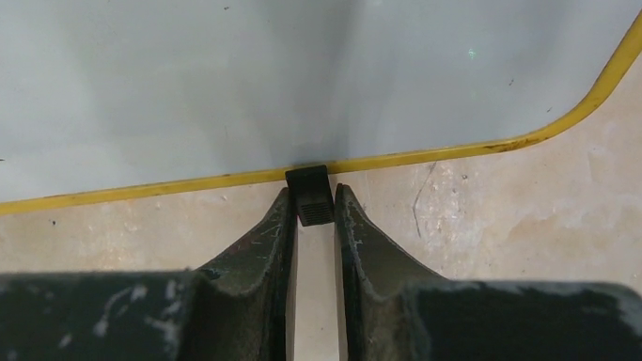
Question: I need to know whether the whiteboard seen at (170, 45) is less than 13 cm from the hand's fingertips. (yes/no)
Answer: Yes

